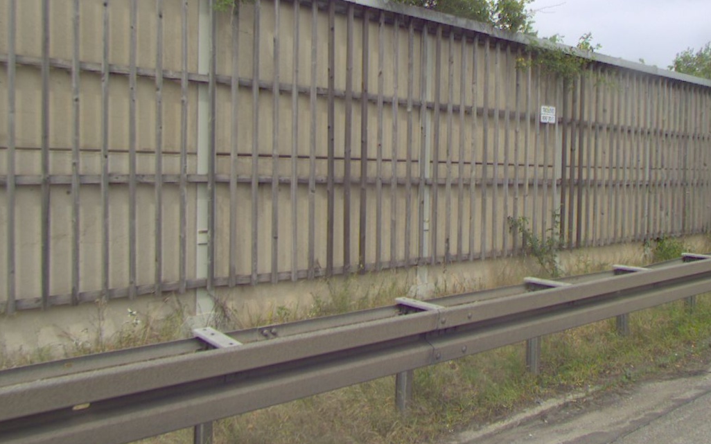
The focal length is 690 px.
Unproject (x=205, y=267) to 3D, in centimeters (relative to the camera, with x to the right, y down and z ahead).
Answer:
(-118, 34, 547)

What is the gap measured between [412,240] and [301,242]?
144cm

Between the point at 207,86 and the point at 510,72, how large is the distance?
3838mm

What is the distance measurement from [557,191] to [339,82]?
3589 mm

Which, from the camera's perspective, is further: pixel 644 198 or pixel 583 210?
pixel 644 198

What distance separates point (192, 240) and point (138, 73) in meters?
1.29

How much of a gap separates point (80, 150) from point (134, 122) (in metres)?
0.44

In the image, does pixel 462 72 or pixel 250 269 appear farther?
pixel 462 72

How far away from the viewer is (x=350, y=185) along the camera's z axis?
20.7ft

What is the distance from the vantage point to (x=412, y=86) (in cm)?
674

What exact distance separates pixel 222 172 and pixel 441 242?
2.76 m

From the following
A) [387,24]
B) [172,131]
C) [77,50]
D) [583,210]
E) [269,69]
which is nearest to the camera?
[77,50]

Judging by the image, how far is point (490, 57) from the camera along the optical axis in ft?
25.2

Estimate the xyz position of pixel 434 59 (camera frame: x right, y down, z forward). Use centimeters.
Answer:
(81, -162, 702)

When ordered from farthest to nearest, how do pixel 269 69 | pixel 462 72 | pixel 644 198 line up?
pixel 644 198 → pixel 462 72 → pixel 269 69

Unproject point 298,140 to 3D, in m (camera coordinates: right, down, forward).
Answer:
(-0.50, -0.69, 6.02)

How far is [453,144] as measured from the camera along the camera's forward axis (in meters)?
7.34

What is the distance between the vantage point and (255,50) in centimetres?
556

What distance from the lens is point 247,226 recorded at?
573 cm

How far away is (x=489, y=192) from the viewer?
25.7 feet

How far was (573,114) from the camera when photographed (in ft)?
28.7

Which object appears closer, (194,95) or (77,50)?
(77,50)

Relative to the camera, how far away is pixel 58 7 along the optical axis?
4638 millimetres
